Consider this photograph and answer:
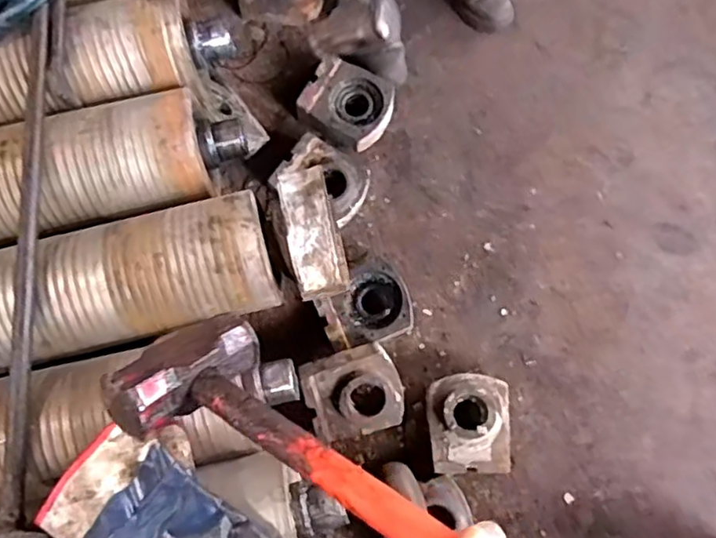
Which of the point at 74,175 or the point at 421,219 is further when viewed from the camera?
the point at 421,219

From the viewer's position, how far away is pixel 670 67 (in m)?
1.432

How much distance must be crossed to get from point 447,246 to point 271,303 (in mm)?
623

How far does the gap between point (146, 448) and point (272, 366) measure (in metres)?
0.175

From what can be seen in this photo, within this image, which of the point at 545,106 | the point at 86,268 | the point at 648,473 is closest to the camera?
the point at 86,268

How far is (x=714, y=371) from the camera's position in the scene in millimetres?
1272

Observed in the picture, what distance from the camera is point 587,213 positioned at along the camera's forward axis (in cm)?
134.1

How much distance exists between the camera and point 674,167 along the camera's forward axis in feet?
4.532

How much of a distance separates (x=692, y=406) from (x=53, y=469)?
1.163 meters

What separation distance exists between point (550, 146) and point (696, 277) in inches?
16.28

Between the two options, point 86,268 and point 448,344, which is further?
point 448,344

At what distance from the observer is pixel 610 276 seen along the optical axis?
52.45 inches

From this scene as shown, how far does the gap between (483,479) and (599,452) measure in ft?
0.790

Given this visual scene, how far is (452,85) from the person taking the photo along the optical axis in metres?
1.414

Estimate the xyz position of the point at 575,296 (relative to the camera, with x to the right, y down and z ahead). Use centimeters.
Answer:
(45.7, 5.7, 131.1)

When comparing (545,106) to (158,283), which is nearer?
(158,283)

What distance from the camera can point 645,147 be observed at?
1381mm

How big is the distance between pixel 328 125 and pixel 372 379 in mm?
544

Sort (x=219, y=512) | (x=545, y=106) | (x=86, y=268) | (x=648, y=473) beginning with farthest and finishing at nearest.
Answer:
(x=545, y=106) → (x=648, y=473) → (x=86, y=268) → (x=219, y=512)

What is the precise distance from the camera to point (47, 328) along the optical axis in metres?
0.737

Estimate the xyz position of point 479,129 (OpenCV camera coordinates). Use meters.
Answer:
(0.269, -0.310, 1.391)

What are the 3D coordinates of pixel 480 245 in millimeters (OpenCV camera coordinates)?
(261, -49, 1333)

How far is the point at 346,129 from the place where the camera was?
4.348 ft
